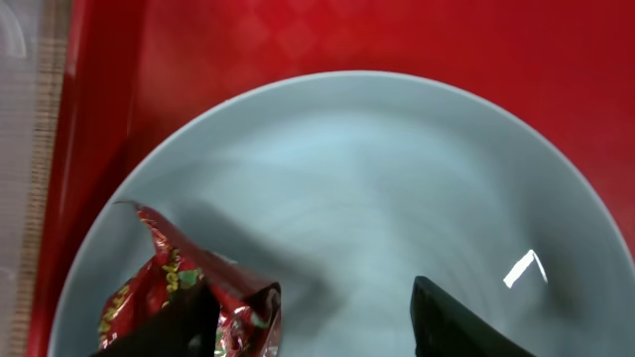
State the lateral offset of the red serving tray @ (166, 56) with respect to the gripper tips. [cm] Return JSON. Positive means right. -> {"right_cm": -5.5}
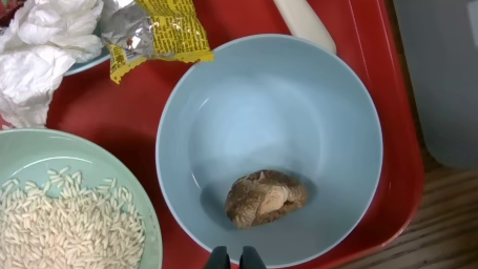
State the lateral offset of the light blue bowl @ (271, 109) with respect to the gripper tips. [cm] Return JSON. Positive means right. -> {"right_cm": 2.2}
